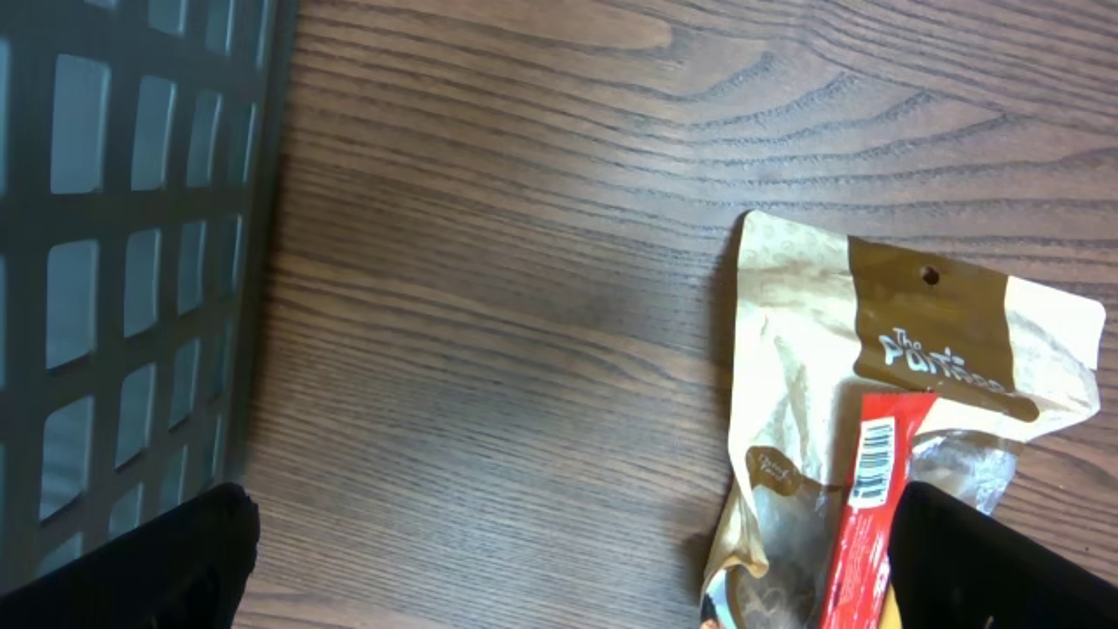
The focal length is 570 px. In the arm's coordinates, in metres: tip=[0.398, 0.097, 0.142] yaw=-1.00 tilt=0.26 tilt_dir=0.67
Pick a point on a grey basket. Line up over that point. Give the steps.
Grey basket: at (142, 79)
Where the gripper would land: (569, 326)
Error right in the image ≈ -0.107 m
Error up in the image ≈ 0.080 m
Image right, in the arm's axes = (cos(yaw), sin(yaw)) = (cos(-1.00), sin(-1.00)) = (0.540, -0.841)
Image up, in the arm's axes = (-sin(yaw), cos(yaw)) = (0.841, 0.540)
Move = error right × image right + error up × image up = -0.107 × (0.540, -0.841) + 0.080 × (0.841, 0.540) = (0.009, 0.133) m
Target = tip + move = (0.398, 0.097) + (0.009, 0.133) = (0.407, 0.230) m
Length of the move = √(0.009² + 0.133²) = 0.133 m
Lined up before moving (within 0.02 m)? 0.133 ≥ 0.02, so no
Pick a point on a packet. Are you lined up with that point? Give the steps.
Packet: at (870, 317)
Where the gripper would land: (569, 326)
Error right in the image ≈ 0.113 m
Error up in the image ≈ 0.011 m
Image right, in the arm's axes = (cos(yaw), sin(yaw)) = (cos(-1.00), sin(-1.00)) = (0.540, -0.841)
Image up, in the arm's axes = (-sin(yaw), cos(yaw)) = (0.841, 0.540)
Move = error right × image right + error up × image up = 0.113 × (0.540, -0.841) + 0.011 × (0.841, 0.540) = (0.070, -0.089) m
Target = tip + move = (0.398, 0.097) + (0.070, -0.089) = (0.468, 0.008) m
Length of the move = √(0.070² + (-0.089)²) = 0.113 m
Lined up (within 0.02 m)? 0.113 ≥ 0.02, so no
